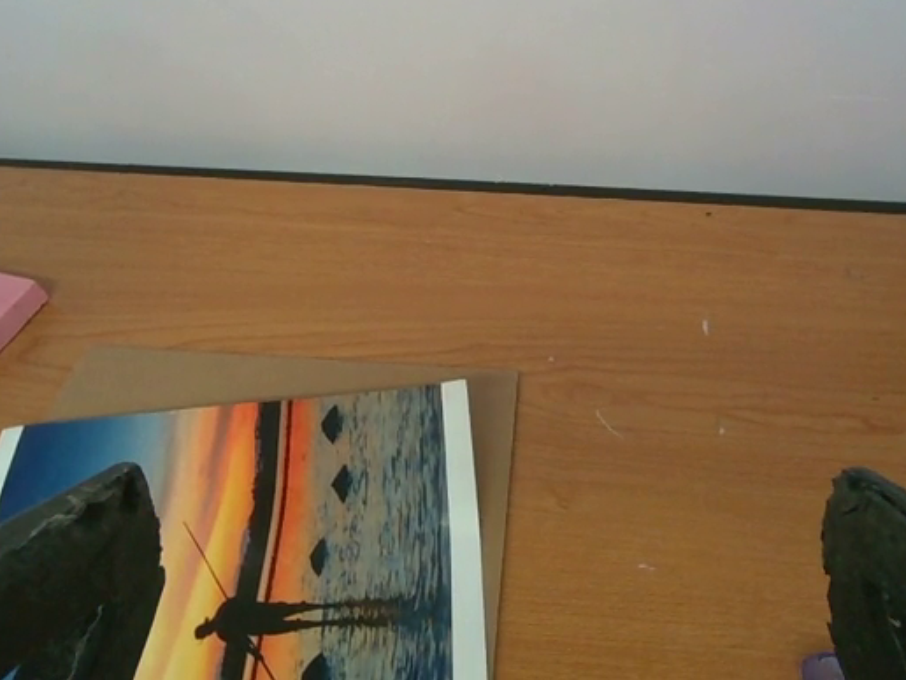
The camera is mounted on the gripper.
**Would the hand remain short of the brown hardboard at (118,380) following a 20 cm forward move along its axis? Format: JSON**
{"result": true}

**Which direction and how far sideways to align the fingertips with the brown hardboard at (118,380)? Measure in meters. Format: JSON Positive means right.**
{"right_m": -0.249}

